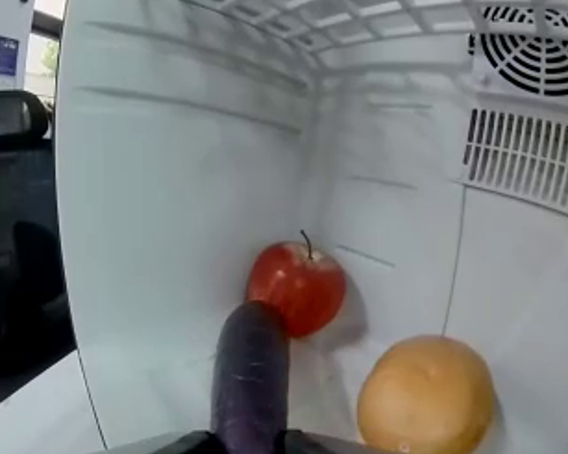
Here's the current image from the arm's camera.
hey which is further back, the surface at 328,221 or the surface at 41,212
surface at 41,212
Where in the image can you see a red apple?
296,284
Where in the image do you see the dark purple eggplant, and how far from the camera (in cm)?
252,367, 10.1 cm
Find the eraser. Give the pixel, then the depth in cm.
no eraser in view
